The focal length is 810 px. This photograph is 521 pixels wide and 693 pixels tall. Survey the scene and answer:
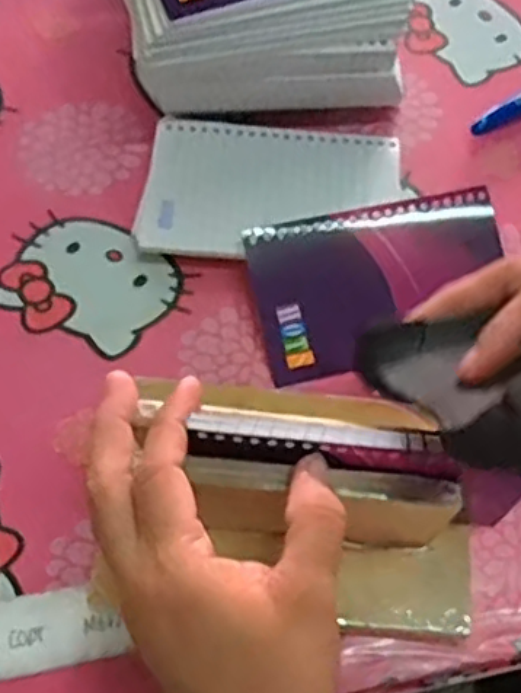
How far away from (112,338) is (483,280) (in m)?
0.191

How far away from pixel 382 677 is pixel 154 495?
14.2 centimetres

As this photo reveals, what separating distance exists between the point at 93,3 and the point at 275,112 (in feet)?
0.445

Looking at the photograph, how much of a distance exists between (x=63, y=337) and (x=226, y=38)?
165mm

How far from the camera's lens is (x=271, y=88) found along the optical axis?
43.9 cm

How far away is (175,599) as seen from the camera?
10.25 inches

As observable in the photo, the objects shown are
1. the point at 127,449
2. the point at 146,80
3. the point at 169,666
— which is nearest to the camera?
the point at 169,666

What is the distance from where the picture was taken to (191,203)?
422 millimetres

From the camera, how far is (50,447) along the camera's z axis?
38.8cm

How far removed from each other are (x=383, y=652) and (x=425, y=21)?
1.218ft

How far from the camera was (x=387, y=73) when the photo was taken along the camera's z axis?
424mm

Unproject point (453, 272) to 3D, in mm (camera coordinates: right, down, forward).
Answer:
(99, -37, 410)

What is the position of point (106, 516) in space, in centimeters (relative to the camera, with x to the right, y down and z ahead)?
(-5.3, 5.8, 28.4)

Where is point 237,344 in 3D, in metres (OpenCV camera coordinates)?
(-0.011, -0.001, 0.409)

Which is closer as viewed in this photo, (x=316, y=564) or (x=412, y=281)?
(x=316, y=564)

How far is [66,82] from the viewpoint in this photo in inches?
18.77

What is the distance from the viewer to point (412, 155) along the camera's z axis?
458 millimetres

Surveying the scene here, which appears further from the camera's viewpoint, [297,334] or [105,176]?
[105,176]

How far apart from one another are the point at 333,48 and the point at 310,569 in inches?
10.43

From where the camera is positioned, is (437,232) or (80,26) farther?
(80,26)

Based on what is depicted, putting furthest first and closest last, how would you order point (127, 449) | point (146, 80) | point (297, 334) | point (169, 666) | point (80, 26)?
1. point (80, 26)
2. point (146, 80)
3. point (297, 334)
4. point (127, 449)
5. point (169, 666)

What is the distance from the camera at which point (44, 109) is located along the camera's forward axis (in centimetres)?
47.0

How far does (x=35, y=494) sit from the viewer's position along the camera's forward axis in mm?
377
